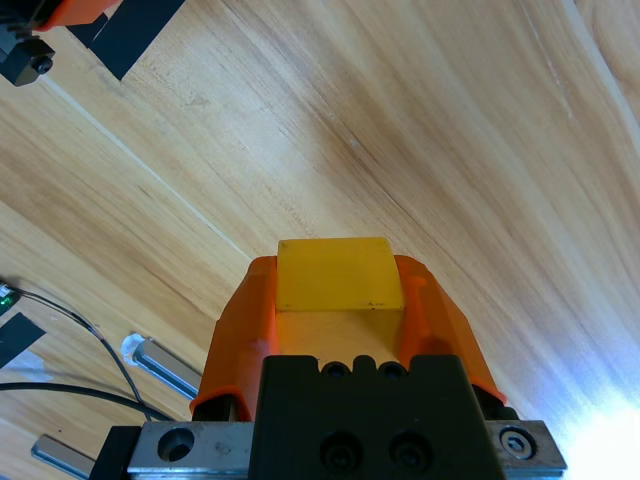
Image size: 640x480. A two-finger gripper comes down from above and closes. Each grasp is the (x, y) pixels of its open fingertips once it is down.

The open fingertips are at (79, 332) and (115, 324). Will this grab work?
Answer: Yes

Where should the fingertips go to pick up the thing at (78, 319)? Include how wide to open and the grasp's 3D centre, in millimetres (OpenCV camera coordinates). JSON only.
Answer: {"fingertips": [[87, 334], [111, 323]], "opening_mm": 26, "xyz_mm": [-169, 62, 298]}

